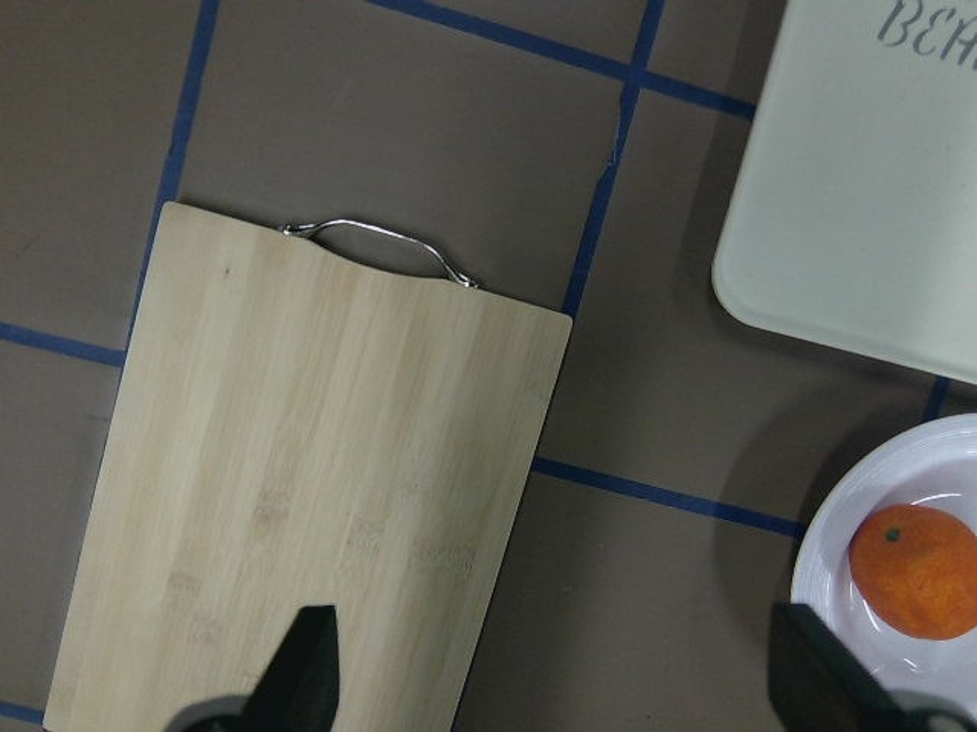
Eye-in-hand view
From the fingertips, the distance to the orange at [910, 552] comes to 336 millimetres.
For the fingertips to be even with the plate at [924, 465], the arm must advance 265 millimetres.
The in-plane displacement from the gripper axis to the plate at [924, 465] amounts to 250 millimetres right and 30 millimetres down.
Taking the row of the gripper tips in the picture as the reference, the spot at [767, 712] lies below it.
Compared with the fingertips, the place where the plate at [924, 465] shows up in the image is higher.
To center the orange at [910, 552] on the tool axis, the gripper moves 227 millimetres right and 74 millimetres down.
